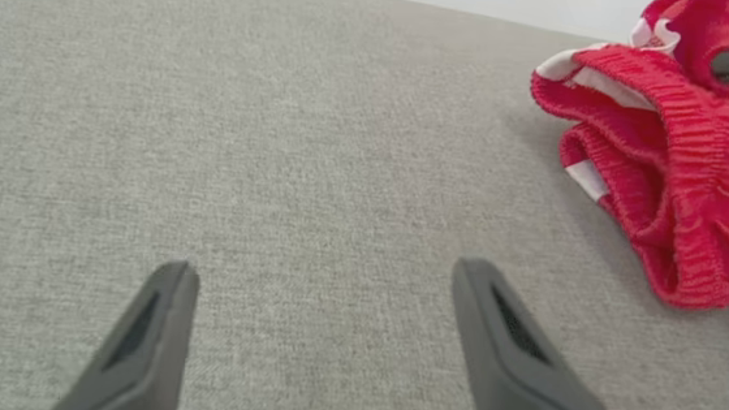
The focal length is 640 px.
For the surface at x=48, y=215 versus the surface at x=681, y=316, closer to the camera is the surface at x=48, y=215.
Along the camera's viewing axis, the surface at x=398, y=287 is 197 mm out.
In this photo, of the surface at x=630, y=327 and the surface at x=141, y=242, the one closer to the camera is the surface at x=141, y=242.
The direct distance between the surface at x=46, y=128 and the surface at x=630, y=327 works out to 203 mm.
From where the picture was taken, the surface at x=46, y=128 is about 205 mm away.
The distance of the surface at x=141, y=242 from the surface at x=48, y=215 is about 28 mm.
